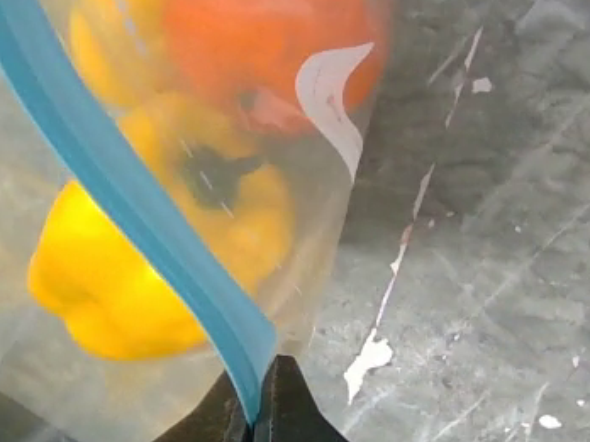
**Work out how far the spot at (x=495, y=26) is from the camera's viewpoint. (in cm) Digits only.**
30.2

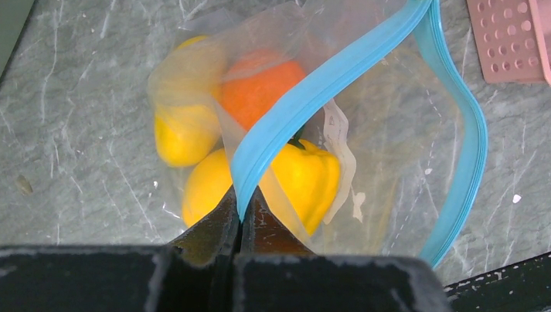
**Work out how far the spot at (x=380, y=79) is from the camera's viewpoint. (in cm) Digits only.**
34.4

